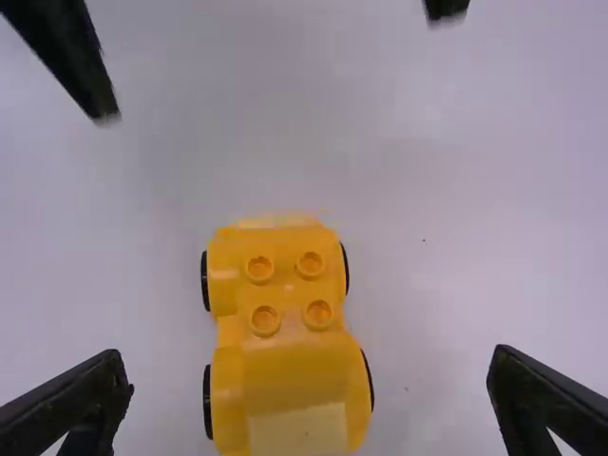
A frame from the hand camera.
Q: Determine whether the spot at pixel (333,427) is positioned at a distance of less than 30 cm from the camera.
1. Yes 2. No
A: 1. Yes
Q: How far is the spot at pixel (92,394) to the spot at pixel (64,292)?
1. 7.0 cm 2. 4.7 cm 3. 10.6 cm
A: 3. 10.6 cm
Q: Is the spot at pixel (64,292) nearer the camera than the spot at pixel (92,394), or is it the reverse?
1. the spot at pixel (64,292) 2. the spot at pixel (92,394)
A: 2. the spot at pixel (92,394)
